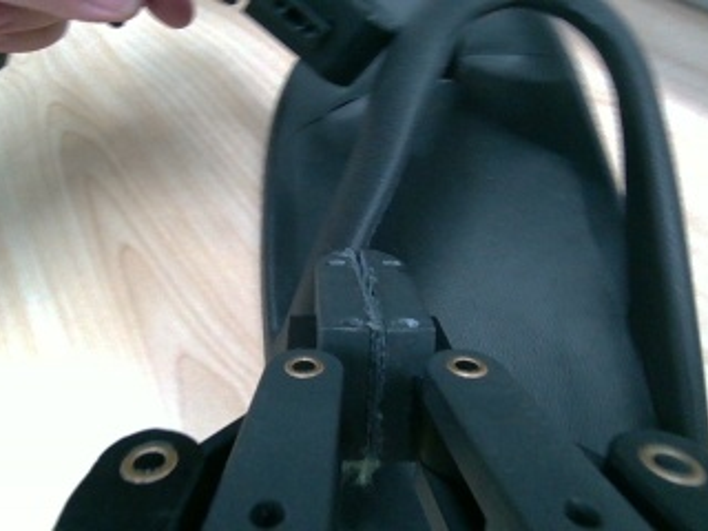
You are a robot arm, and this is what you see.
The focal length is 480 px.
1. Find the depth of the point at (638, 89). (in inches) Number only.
5.8
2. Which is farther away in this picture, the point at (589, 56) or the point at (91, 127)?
point at (91, 127)
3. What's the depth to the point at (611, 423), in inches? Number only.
4.5
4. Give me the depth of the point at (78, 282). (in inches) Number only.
7.4
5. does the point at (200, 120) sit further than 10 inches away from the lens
no
